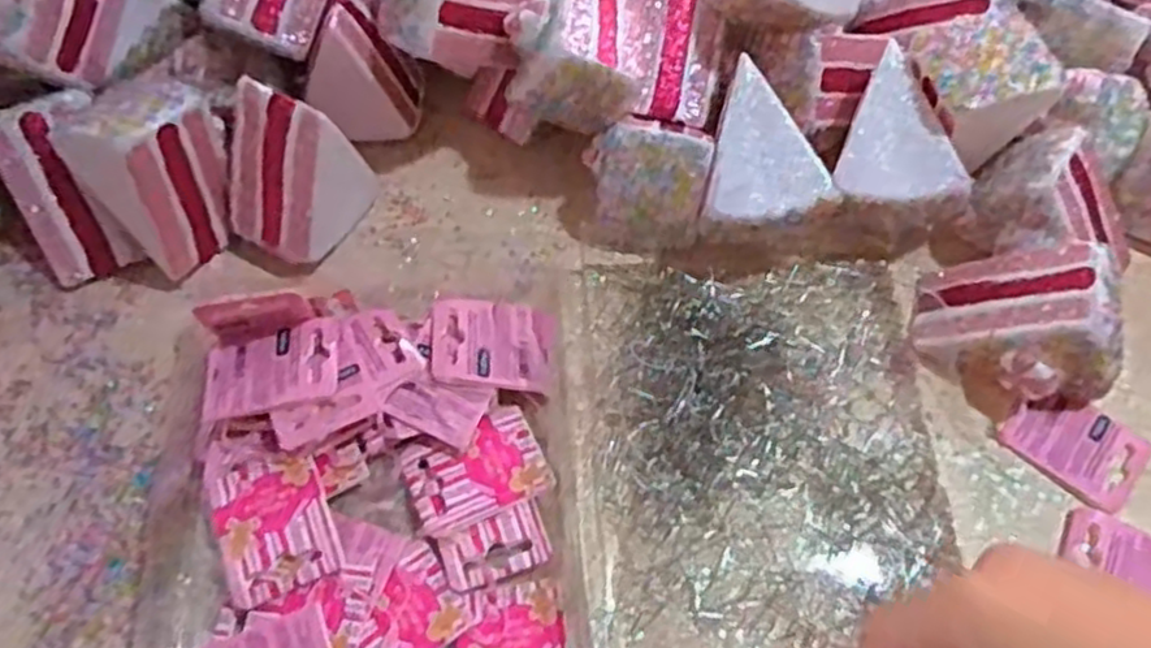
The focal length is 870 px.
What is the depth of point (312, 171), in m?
0.396
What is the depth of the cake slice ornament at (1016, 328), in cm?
40.3
